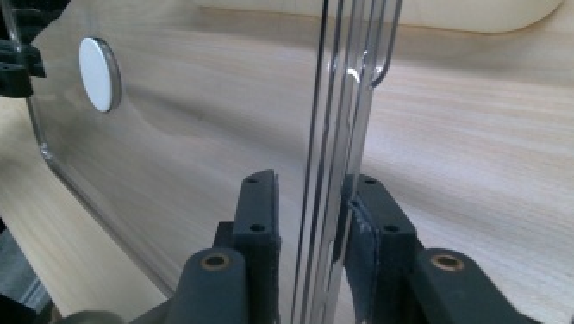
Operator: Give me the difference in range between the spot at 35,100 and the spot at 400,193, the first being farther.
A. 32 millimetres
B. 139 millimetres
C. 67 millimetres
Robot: B
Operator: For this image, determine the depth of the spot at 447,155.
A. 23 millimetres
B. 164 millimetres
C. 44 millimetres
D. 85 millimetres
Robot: B
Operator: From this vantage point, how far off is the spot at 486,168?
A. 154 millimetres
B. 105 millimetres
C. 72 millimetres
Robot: A
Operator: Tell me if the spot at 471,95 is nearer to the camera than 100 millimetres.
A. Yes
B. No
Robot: B
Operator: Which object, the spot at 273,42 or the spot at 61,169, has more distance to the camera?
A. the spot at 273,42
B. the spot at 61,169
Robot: B
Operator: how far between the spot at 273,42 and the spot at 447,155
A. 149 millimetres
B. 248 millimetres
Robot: A
